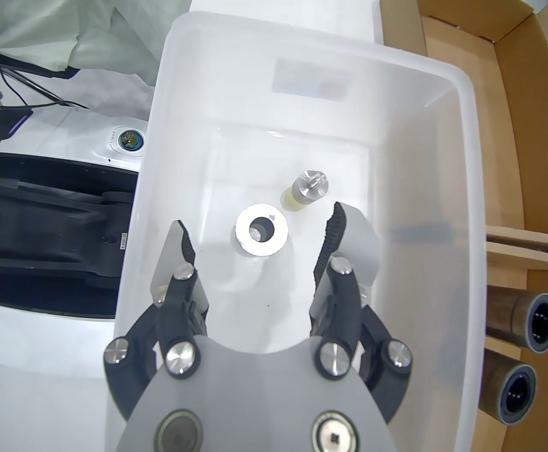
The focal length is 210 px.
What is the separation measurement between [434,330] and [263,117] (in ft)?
0.711

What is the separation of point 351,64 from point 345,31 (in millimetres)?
178

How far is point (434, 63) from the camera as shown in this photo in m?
0.124

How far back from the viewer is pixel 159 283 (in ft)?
0.285

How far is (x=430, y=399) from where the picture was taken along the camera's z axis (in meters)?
0.121

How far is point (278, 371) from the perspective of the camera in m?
0.055

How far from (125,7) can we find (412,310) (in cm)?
52.6

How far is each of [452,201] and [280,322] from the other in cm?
16.6

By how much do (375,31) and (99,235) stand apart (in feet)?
2.129

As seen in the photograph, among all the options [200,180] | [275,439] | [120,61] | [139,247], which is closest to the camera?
[275,439]

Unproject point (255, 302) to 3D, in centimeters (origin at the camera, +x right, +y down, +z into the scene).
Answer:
(-1.1, 7.8, 19.0)

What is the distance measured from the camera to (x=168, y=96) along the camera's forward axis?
0.109m

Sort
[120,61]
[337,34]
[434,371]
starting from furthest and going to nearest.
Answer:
[120,61]
[337,34]
[434,371]

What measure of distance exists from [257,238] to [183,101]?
0.352 feet

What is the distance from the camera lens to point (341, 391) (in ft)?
0.168

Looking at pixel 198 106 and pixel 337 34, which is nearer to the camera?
pixel 198 106

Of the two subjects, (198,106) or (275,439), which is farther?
(198,106)

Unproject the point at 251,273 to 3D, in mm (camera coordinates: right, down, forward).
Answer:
(-15, 52, 193)

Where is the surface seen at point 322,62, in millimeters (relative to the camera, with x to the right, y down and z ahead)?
(37, -103, 131)

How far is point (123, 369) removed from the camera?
0.210 feet

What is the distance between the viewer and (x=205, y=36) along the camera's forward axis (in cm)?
11.8

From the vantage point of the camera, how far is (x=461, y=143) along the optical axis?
0.123 meters

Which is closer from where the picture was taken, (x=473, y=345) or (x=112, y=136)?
(x=473, y=345)
